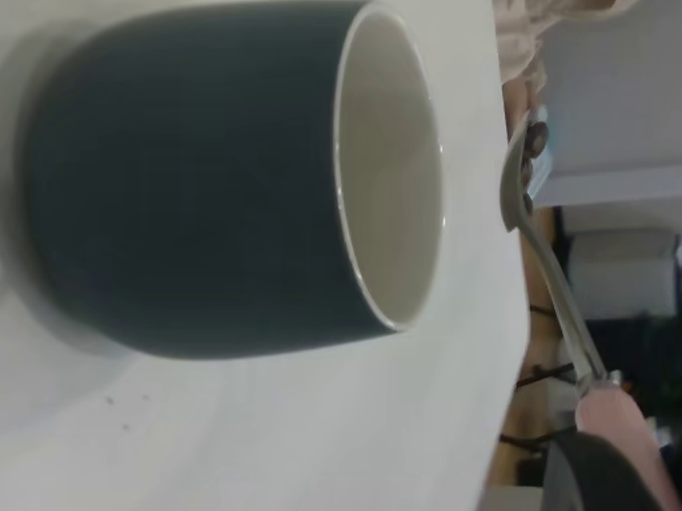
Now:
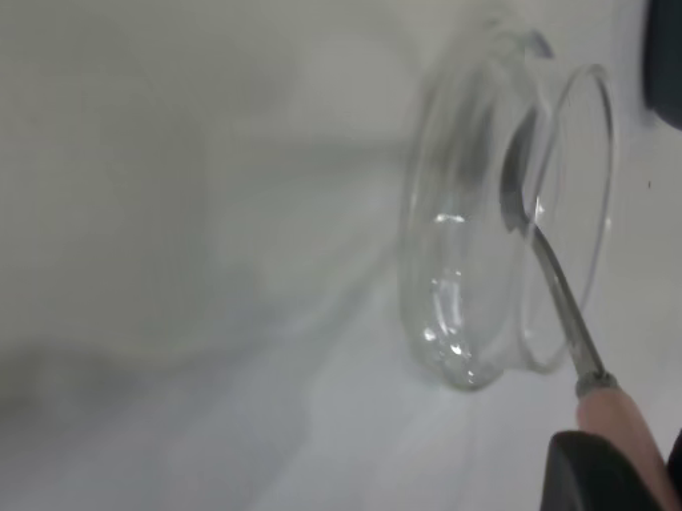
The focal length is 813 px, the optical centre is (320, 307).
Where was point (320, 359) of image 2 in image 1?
out of view
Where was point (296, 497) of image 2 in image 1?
out of view
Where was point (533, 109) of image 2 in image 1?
out of view
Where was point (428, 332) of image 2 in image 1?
out of view
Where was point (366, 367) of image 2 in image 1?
out of view
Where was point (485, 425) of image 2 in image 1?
out of view
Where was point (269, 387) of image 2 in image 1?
out of view
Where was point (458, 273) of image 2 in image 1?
out of view
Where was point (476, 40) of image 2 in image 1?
out of view
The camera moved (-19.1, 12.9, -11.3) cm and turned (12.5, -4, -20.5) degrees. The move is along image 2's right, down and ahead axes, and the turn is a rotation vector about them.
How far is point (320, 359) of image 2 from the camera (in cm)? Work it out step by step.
In image 1: out of view, so can't triangulate
Depth by eye ~ 15.9 cm
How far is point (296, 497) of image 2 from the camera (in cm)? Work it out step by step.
In image 1: out of view, so can't triangulate
Depth by eye ~ 16.0 cm
